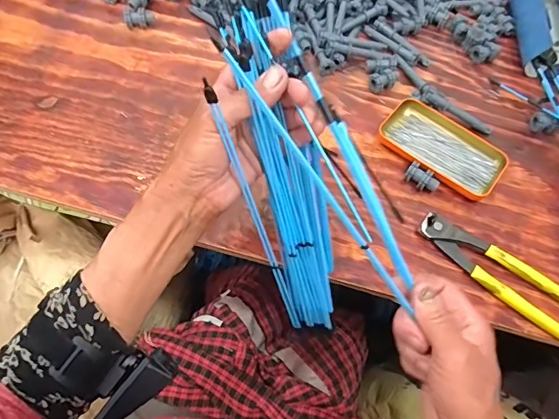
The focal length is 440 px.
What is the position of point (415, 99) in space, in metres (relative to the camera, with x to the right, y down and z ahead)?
(0.169, -0.137, 0.538)

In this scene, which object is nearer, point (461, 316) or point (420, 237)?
point (461, 316)

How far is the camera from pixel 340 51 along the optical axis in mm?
576

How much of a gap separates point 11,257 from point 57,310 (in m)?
0.684

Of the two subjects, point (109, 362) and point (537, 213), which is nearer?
point (109, 362)

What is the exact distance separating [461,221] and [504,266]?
6.6 centimetres

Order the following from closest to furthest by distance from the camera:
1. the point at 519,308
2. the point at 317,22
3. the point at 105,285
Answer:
the point at 105,285, the point at 519,308, the point at 317,22

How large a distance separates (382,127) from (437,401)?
321 mm

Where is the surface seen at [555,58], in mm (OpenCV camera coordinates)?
(387, -212, 603)

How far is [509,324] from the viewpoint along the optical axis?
1.438ft

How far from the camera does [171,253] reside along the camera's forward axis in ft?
1.136

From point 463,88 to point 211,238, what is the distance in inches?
15.64

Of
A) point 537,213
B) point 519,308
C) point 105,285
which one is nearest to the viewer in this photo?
point 105,285

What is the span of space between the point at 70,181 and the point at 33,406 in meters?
0.255

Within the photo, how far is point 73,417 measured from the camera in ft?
1.107

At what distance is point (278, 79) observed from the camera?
1.028 feet

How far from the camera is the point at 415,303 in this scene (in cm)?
33.8

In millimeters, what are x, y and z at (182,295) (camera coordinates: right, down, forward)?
(-227, 202, 1022)

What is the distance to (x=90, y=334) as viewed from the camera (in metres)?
0.325

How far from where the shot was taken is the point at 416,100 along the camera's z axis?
538 millimetres

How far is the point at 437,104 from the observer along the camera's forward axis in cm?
53.4

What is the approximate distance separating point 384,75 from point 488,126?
14.7cm
